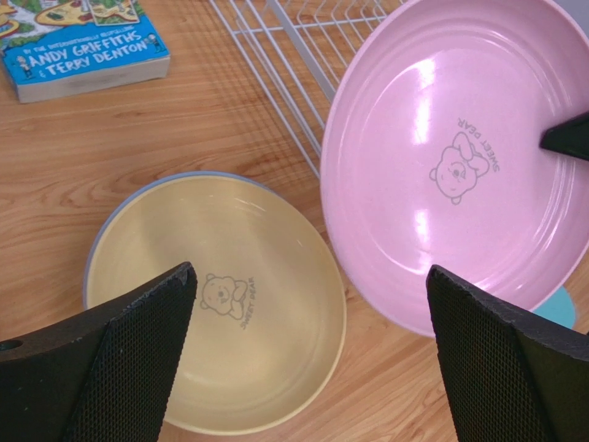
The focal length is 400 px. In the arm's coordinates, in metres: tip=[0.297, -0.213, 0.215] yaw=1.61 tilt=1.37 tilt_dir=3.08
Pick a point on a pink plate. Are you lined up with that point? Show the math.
Pink plate: pixel (473, 71)
Where the gripper would land if it went straight down: (198, 355)
Gap right in the picture: about 0.095 m
Gap up in the picture: about 0.135 m
Picture right, in the arm's axes = (cos(yaw), sin(yaw)) = (cos(1.61), sin(1.61)) = (-0.039, 0.999)
Picture up, in the arm's axes = (-sin(yaw), cos(yaw)) = (-0.999, -0.039)
Move = gap right * picture right + gap up * picture up = 0.095 * (-0.039, 0.999) + 0.135 * (-0.999, -0.039) = (-0.139, 0.090) m
New position = tip + move = (0.297, -0.213) + (-0.139, 0.090) = (0.158, -0.123) m
Length of the move = sqrt((-0.139)^2 + 0.090^2) = 0.166 m
Lined up (within 0.02 m)? 0.166 >= 0.02, so no
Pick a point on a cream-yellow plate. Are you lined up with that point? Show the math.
Cream-yellow plate: pixel (204, 218)
Where the gripper would land if it went straight down: (198, 355)
Gap right in the picture: about -0.014 m
Gap up in the picture: about 0.114 m
Picture right, in the arm's axes = (cos(yaw), sin(yaw)) = (cos(1.61), sin(1.61)) = (-0.039, 0.999)
Picture up, in the arm's axes = (-sin(yaw), cos(yaw)) = (-0.999, -0.039)
Move = gap right * picture right + gap up * picture up = -0.014 * (-0.039, 0.999) + 0.114 * (-0.999, -0.039) = (-0.113, -0.018) m
New position = tip + move = (0.297, -0.213) + (-0.113, -0.018) = (0.184, -0.231) m
Length of the move = sqrt((-0.113)^2 + (-0.018)^2) = 0.114 m
Lined up (within 0.02 m)? 0.114 >= 0.02, so no
